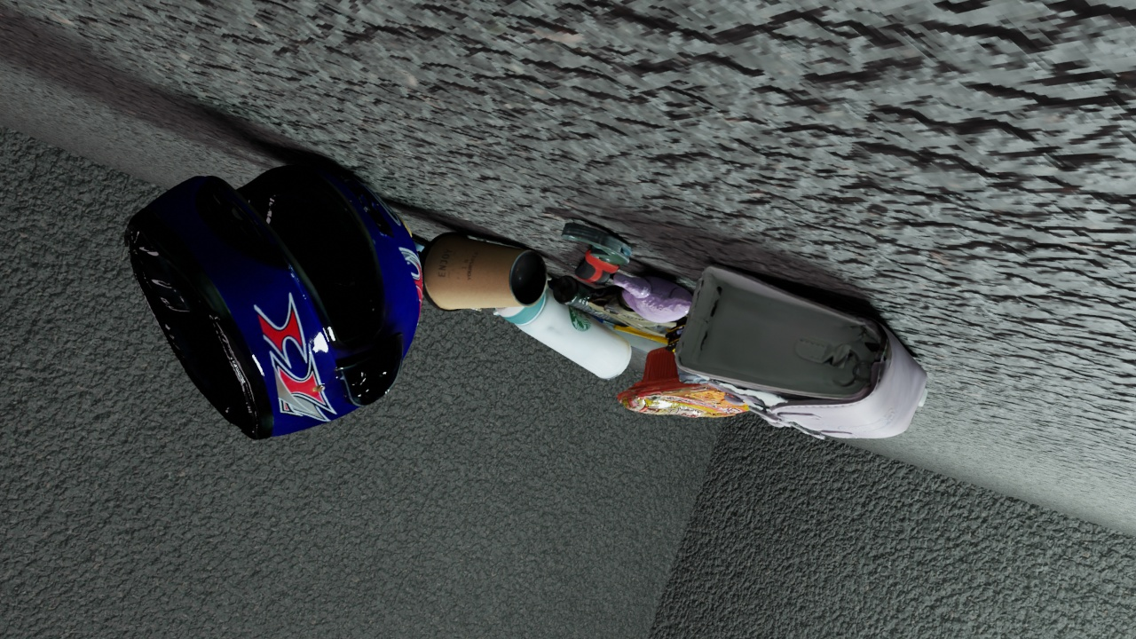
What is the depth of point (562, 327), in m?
1.03
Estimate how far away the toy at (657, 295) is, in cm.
74.2
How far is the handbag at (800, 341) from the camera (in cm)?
62.9
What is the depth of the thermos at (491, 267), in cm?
90.4
